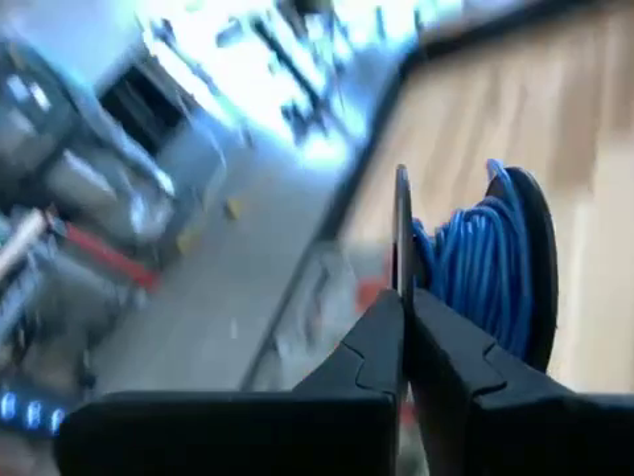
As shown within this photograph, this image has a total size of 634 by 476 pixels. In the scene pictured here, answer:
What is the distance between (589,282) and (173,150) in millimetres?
4061

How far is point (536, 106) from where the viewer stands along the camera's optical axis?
44.9 centimetres

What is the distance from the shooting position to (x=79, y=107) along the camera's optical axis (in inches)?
126.21

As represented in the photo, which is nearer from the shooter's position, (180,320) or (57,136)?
(180,320)

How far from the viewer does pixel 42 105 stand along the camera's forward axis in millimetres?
3069

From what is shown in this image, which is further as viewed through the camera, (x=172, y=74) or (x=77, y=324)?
(x=172, y=74)

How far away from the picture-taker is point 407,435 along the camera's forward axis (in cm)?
30.2

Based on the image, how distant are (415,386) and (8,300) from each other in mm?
3407

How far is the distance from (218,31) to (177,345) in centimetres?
179.7

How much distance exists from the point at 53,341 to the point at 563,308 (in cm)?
348.7

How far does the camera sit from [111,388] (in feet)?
8.182

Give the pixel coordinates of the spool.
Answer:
(403, 251)

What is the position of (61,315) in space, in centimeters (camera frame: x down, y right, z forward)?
(53.6, -175.5, 311.7)

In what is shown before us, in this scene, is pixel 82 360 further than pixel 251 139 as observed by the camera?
No

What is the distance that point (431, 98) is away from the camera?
1.972 feet

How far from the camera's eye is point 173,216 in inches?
137.47

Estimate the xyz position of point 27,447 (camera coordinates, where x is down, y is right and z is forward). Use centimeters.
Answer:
(106.0, -145.6, 228.7)

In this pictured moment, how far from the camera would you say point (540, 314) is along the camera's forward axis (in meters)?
0.110
